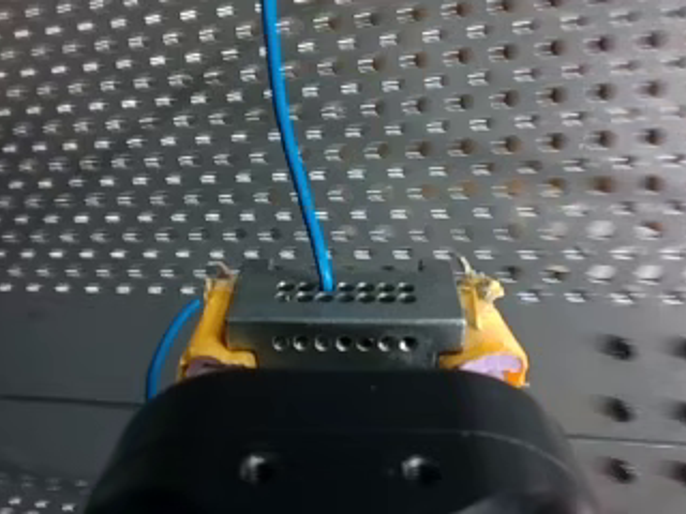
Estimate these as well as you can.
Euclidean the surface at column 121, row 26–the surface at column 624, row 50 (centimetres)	25.8
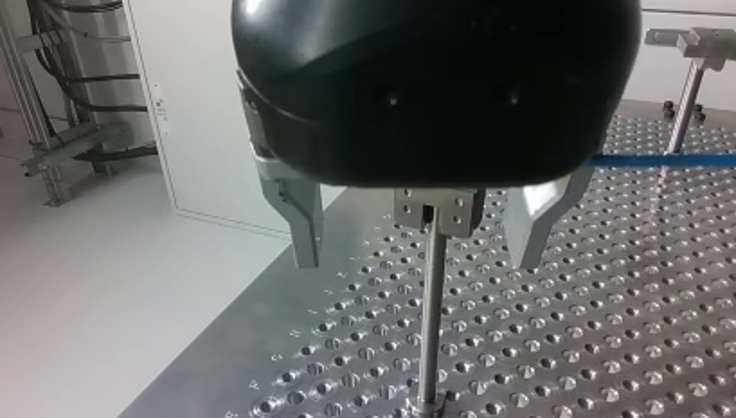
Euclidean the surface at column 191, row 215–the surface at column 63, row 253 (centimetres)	36.9
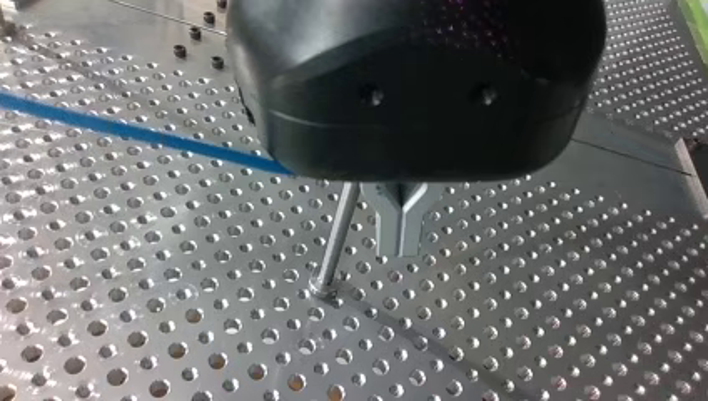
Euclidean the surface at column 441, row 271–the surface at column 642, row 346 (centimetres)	13.4
